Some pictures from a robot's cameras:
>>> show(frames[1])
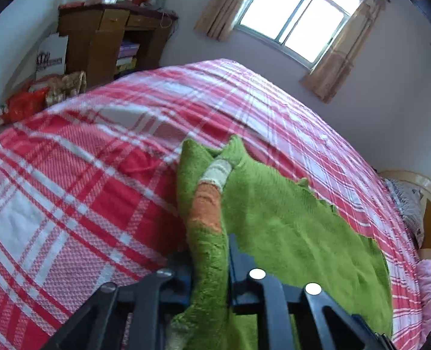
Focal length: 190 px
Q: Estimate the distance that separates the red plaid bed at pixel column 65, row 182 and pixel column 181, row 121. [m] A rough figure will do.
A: 0.15 metres.
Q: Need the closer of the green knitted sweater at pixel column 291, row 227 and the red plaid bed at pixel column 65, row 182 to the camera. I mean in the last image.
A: The red plaid bed.
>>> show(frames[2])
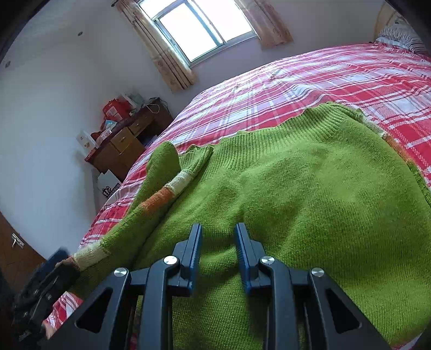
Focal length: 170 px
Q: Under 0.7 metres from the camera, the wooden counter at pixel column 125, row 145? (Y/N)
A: N.
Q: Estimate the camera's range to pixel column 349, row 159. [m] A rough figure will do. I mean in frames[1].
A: 0.73 metres.
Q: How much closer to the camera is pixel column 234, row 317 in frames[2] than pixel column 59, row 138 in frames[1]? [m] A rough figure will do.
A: 0.06 metres.
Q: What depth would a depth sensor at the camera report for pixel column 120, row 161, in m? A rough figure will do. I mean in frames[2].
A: 1.47 metres.
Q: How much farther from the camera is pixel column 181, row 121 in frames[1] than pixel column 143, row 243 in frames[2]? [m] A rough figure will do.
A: 0.08 metres.
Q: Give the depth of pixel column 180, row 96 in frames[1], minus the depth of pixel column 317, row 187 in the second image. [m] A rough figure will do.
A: 0.19 metres.
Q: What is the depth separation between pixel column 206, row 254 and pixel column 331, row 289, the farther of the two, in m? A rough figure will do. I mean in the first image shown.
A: 0.05 metres.
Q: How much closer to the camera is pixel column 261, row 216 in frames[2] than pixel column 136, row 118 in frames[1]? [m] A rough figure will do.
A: 0.08 metres.
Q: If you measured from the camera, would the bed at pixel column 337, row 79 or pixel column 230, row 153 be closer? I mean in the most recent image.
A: Pixel column 230, row 153.
